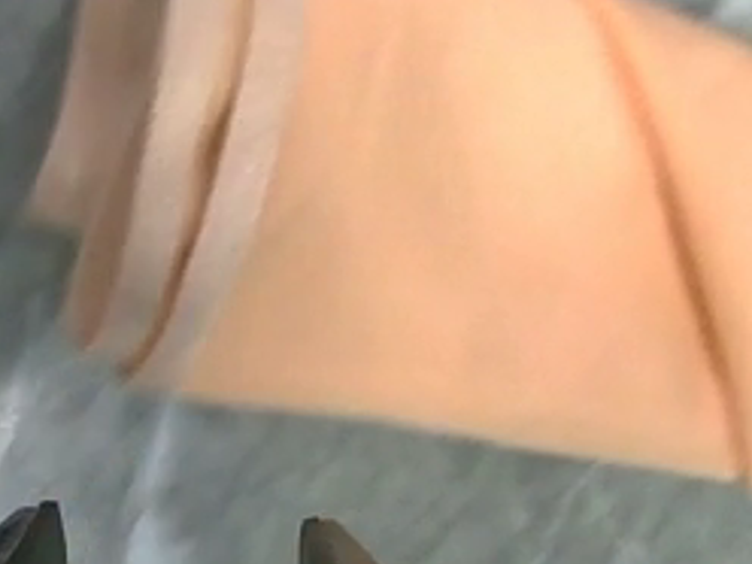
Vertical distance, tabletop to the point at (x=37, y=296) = 0 mm
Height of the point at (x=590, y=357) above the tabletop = 24 mm
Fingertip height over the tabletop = 70 mm
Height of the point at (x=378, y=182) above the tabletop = 29 mm
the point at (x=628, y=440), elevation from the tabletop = 21 mm
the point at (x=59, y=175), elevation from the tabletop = 0 mm
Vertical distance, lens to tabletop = 200 mm
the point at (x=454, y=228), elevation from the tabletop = 27 mm
